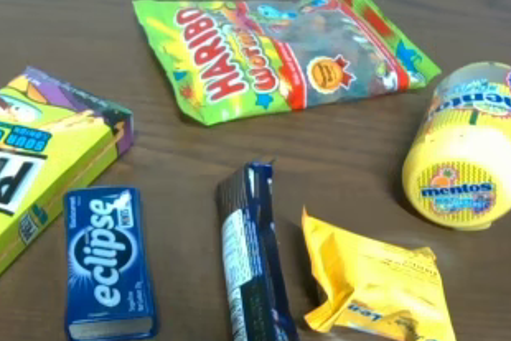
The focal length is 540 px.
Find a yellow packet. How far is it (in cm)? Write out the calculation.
Position in the image: (376, 277)
Opposite edges: (367, 332), (393, 245)
Span in the image = √((393 - 367)² + (332 - 245)²) = 91 px
Physical span ≈ 4.0 cm
Distance from the camera = focal length · physical span / span in the image = 540 · 4.0 / 91 = 23.7 cm
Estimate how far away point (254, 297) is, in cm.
22.9
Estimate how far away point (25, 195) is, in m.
0.260
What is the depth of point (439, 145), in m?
0.263
